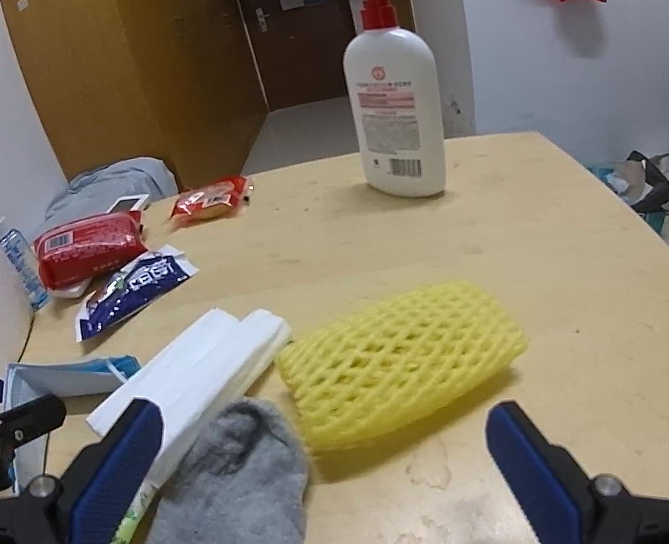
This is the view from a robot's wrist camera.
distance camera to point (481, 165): 36.2 cm.
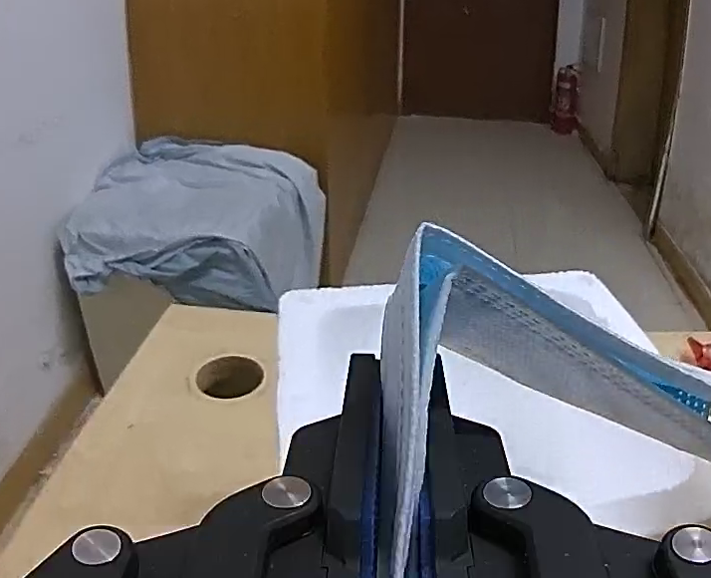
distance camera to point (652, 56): 255.8 cm.
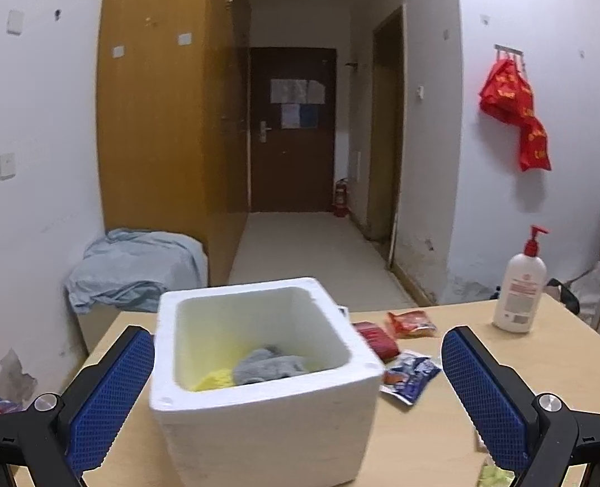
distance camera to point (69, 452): 5.4 cm.
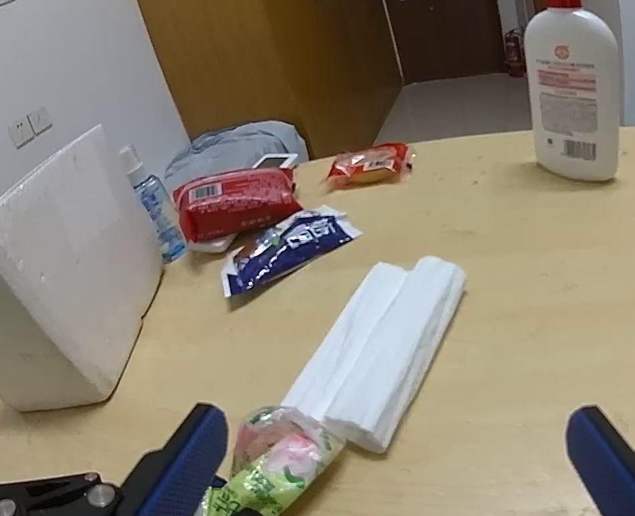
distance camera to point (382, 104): 290.3 cm.
